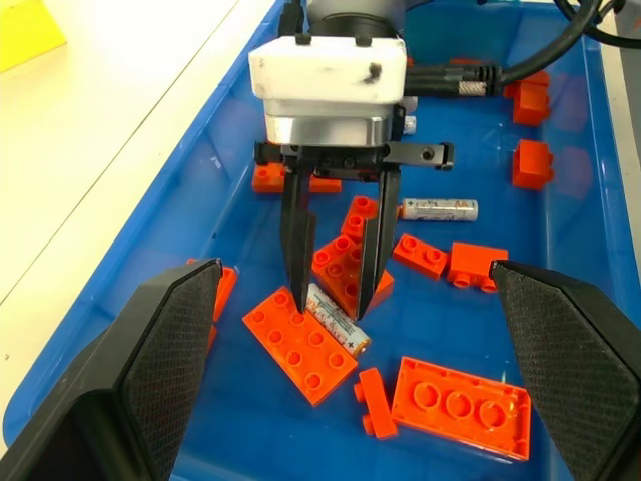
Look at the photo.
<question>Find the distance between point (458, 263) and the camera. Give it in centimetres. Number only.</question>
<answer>21.5</answer>
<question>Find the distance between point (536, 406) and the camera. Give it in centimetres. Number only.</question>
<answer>8.1</answer>
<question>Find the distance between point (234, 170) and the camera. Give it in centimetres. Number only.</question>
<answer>27.0</answer>
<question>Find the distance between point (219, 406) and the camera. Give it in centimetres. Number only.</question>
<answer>19.7</answer>
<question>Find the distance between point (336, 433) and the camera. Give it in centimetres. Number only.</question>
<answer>18.5</answer>
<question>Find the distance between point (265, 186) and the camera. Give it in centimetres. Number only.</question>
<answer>26.5</answer>
